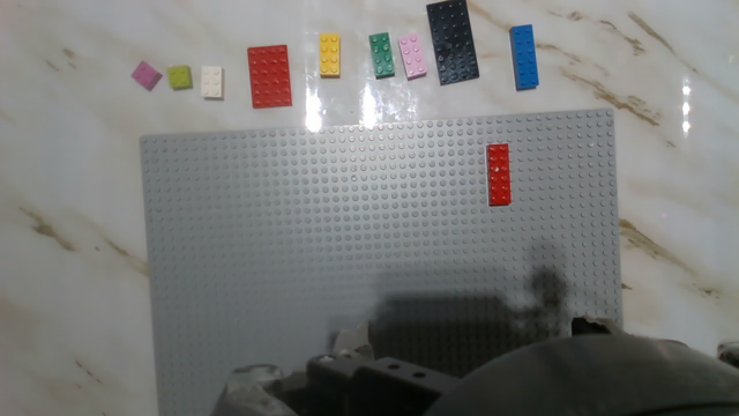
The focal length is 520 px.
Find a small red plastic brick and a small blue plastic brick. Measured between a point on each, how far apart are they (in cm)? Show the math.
Small red plastic brick: at (499, 173), depth: about 41.5 cm
Small blue plastic brick: at (523, 58), depth: about 40.4 cm
Difference across the image: about 8.9 cm
Depth difference = 41.5 - 40.4 = 1.1 cm
Straight-line distance = sqrt(difference across the image^2 + depth difference^2) = sqrt(8.9^2 + 1.1^2) = 9.0 cm
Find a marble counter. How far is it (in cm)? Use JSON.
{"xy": [71, 232], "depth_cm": 41.7}
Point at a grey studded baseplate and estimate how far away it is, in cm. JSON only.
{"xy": [345, 232], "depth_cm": 42.2}
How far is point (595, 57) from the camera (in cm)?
41.4
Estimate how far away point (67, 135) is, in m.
0.408
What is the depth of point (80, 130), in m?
0.408
